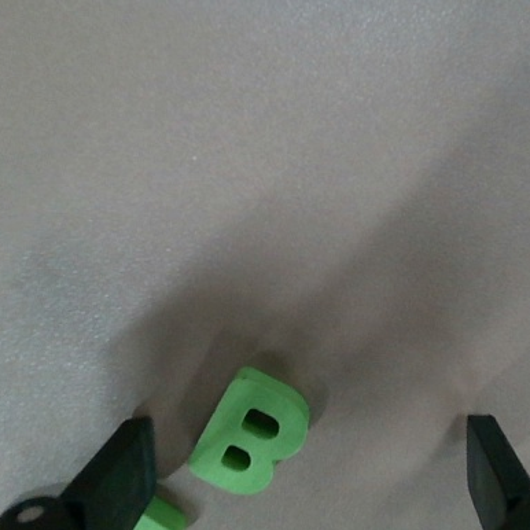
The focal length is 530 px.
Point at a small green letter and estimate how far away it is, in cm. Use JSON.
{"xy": [257, 426], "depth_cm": 14.4}
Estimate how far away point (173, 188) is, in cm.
13.6
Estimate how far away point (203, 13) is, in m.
0.13
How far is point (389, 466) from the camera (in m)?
0.15
